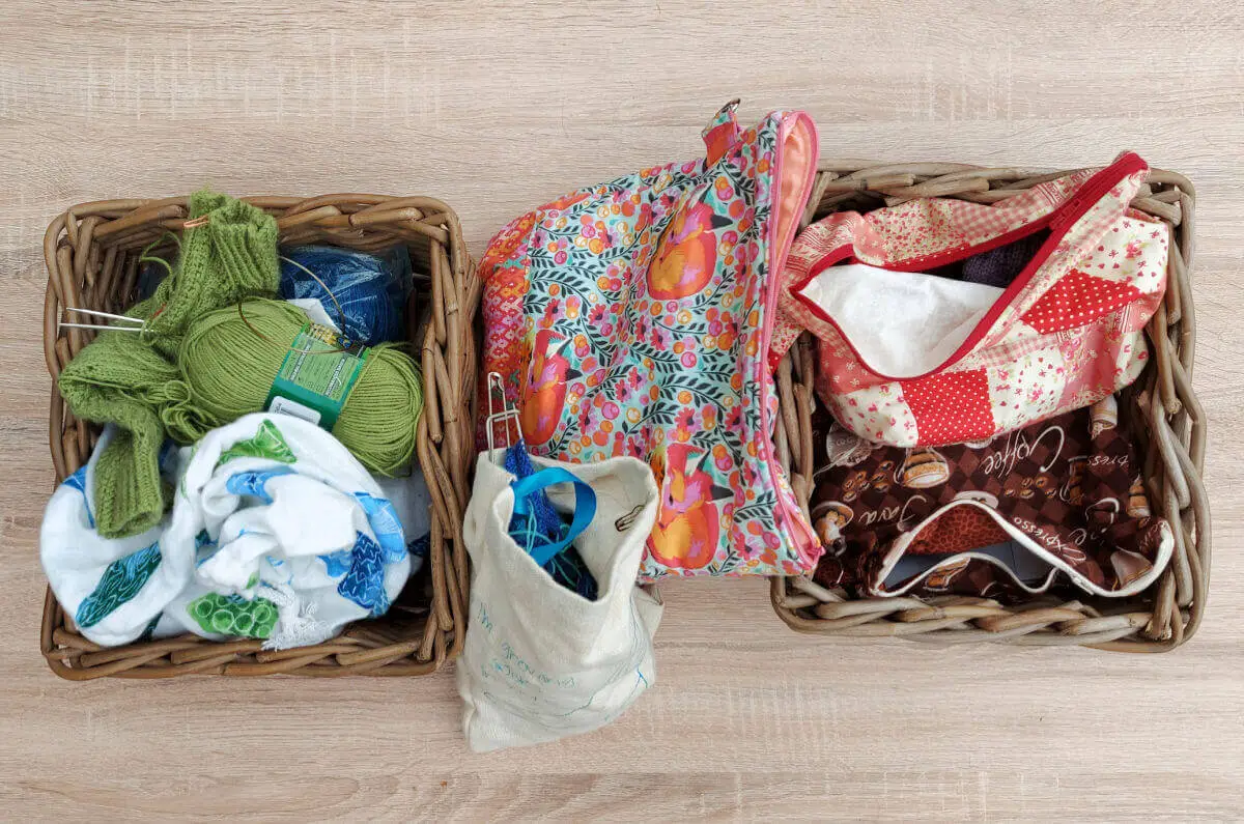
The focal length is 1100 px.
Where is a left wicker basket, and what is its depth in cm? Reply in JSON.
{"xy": [443, 426], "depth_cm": 68.0}
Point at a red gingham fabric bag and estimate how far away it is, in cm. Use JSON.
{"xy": [996, 329], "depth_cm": 68.8}
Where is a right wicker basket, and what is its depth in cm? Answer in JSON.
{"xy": [1143, 407], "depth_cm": 73.7}
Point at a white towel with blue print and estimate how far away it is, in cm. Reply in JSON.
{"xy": [235, 543], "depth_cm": 62.8}
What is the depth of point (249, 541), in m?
0.63
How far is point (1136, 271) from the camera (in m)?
0.70
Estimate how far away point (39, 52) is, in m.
0.86
